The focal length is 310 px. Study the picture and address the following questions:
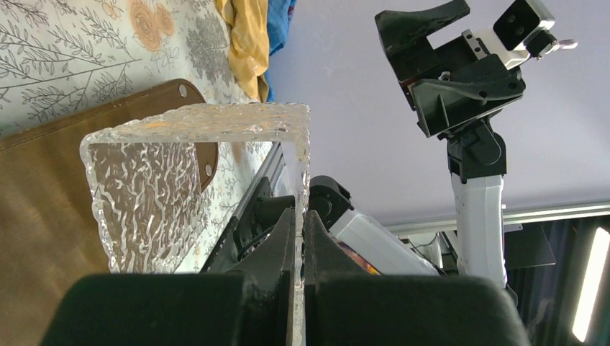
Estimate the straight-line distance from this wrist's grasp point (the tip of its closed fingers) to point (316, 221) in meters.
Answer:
0.027

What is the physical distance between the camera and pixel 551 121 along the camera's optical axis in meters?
0.712

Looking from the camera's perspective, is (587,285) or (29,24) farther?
(587,285)

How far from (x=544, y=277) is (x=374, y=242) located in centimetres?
357.7

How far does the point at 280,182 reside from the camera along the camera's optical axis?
0.714 metres

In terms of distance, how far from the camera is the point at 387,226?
836 millimetres

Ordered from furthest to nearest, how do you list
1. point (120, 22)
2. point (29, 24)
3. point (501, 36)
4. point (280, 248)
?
point (501, 36) > point (120, 22) > point (29, 24) > point (280, 248)

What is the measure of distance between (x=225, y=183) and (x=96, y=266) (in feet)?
0.839

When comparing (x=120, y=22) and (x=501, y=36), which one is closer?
(x=120, y=22)

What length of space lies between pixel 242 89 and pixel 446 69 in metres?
0.328

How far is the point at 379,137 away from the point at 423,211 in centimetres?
24.9

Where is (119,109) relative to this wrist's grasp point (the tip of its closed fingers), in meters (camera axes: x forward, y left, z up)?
(0.044, 0.116, 0.061)

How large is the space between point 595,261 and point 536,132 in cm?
288.7

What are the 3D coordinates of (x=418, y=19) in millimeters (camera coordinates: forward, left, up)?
(328, -120, 167)

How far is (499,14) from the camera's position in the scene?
644 millimetres

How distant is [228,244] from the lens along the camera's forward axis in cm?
39.3

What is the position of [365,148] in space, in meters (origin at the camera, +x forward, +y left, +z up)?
(0.789, -0.149, 0.070)

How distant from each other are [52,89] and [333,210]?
1.162 feet

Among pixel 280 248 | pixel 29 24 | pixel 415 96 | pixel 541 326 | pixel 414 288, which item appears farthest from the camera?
pixel 541 326

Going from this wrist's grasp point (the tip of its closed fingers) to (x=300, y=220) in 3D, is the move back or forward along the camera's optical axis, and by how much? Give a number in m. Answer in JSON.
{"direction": "back", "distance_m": 0.023}

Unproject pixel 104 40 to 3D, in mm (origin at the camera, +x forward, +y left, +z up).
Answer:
(228, 150, 101)

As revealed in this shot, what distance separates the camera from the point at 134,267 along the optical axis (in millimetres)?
143

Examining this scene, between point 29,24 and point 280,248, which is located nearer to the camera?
point 280,248

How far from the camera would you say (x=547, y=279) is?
305.7 cm

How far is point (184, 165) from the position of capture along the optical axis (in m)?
0.195

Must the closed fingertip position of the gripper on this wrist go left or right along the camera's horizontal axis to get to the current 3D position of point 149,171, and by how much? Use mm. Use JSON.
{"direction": "left", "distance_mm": 76}

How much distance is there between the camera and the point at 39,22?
0.586 ft
